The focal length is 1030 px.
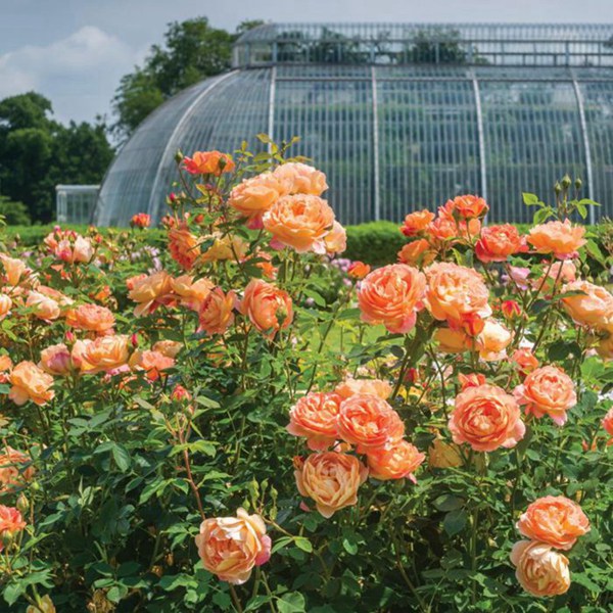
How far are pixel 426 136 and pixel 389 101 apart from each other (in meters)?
1.15

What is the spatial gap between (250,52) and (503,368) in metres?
22.2

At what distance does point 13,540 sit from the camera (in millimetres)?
2311

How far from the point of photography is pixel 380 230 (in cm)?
1672

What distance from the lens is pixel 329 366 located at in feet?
9.71

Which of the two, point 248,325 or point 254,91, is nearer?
point 248,325

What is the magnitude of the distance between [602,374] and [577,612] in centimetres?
60

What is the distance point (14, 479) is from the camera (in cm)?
270

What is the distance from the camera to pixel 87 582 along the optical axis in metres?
2.39

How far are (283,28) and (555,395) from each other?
2210cm

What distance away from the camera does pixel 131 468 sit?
2.42m

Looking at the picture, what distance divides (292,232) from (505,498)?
0.82 meters

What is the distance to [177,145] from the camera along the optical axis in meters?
21.5

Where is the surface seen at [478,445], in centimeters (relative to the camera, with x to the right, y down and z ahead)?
(34, 27, 202)

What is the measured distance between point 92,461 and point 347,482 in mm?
777

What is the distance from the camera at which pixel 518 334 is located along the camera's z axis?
269 cm

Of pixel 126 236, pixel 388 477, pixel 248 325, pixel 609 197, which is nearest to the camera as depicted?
pixel 388 477

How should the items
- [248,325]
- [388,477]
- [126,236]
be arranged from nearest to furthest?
1. [388,477]
2. [248,325]
3. [126,236]

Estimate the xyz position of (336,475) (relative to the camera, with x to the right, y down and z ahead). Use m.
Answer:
(0.06, 0.34, 2.05)

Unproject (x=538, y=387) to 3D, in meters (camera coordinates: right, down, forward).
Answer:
(0.48, 0.17, 2.14)

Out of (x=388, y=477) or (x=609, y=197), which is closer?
(x=388, y=477)

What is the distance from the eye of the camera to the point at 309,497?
2.19 metres

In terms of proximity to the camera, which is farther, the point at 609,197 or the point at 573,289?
the point at 609,197
